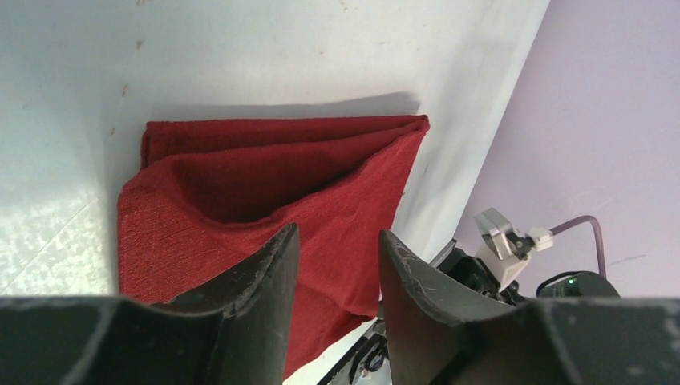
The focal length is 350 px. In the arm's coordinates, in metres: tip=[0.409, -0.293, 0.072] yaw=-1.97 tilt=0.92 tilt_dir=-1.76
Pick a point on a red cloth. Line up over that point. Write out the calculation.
Red cloth: at (236, 176)
Spot straight below the gripper: (260, 190)
Gap right in the picture ≈ -0.011 m
Gap up in the picture ≈ 0.015 m
Picture right, in the arm's axes = (cos(yaw), sin(yaw)) = (cos(-1.97), sin(-1.97)) = (-0.389, -0.921)
Picture up, in the arm's axes = (-sin(yaw), cos(yaw)) = (0.921, -0.389)
Move = gap right · picture right + gap up · picture up = -0.011 · (-0.389, -0.921) + 0.015 · (0.921, -0.389) = (0.018, 0.004) m
New position = tip + move = (0.409, -0.293) + (0.018, 0.004) = (0.427, -0.289) m
Length of the move = √(0.018² + 0.004²) = 0.018 m
Already lined up (within 0.02 m)? 0.018 < 0.02, so yes
